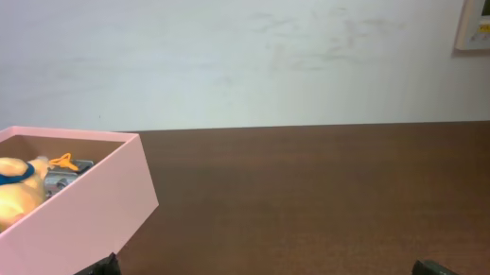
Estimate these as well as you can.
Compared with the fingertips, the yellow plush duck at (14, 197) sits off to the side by 11.0 inches to the left.
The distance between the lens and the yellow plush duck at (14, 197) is 13.0 inches.
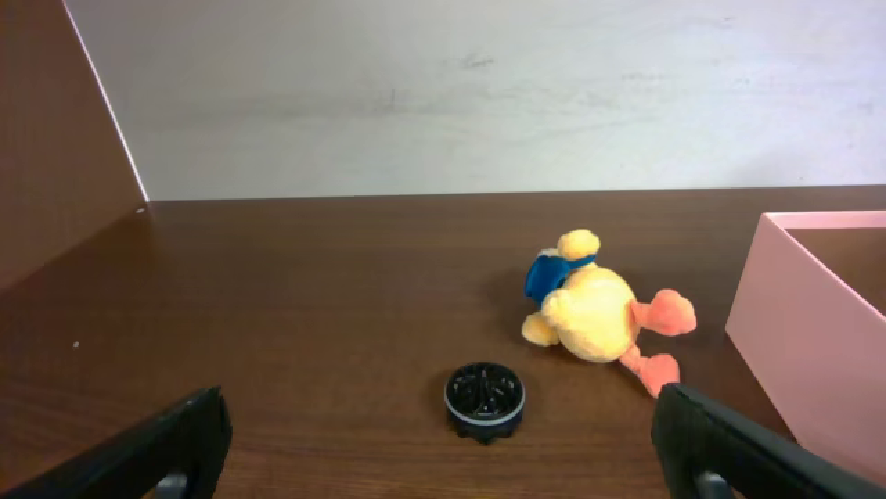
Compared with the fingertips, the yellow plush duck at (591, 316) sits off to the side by 3.9 inches to the right.
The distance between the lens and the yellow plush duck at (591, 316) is 12.0 inches.
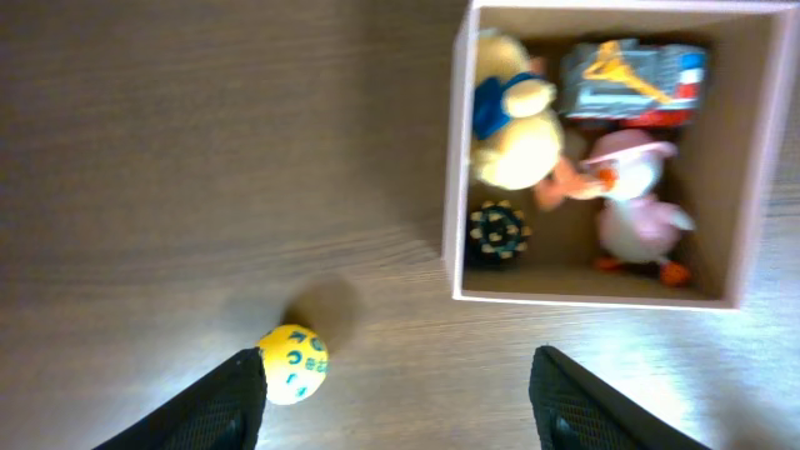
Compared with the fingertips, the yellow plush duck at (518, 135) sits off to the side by 3.2 inches to the right.
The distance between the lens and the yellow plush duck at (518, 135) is 11.2 inches.
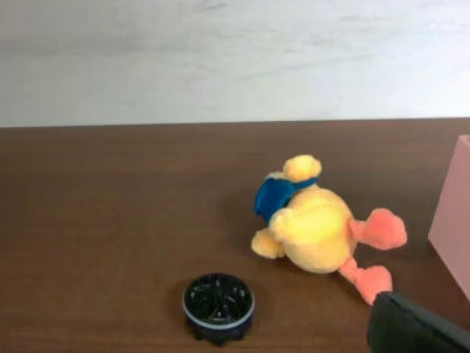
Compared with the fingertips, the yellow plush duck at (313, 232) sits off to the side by 3.9 inches to the right.
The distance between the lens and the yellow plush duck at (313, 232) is 12.0 inches.
